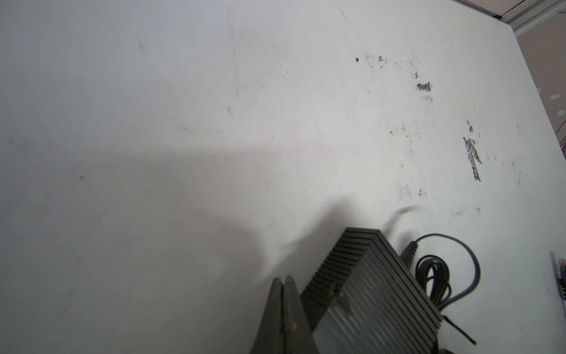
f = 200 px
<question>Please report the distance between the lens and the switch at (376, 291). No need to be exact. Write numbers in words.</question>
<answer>Ten centimetres</answer>
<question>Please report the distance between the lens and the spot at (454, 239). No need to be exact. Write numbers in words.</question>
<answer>Eighteen centimetres</answer>
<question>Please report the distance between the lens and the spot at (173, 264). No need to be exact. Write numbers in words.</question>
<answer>Ten centimetres</answer>
